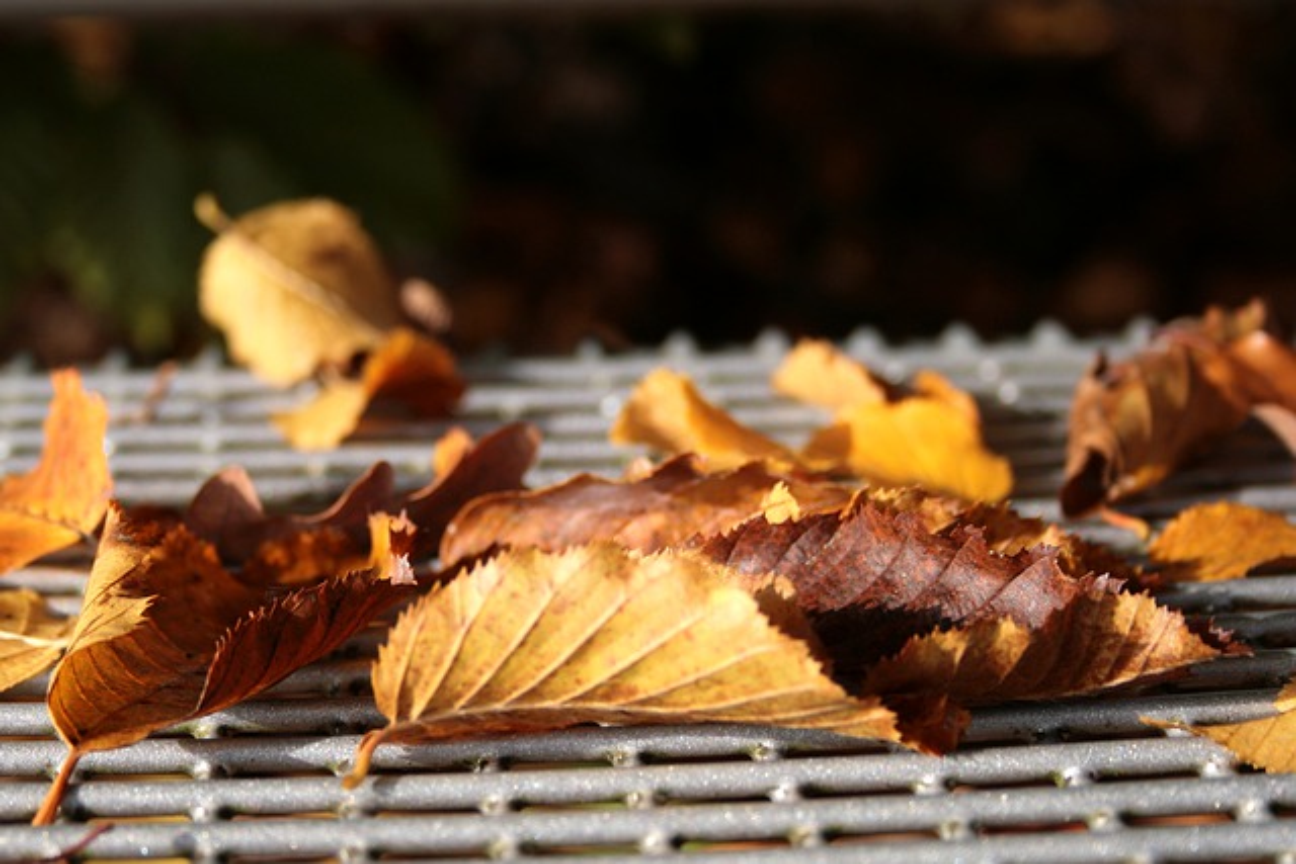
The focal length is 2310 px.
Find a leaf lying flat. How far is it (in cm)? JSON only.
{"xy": [596, 654], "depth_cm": 31.7}
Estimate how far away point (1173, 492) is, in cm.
39.7
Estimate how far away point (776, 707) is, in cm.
31.4
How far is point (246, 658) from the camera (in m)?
0.327
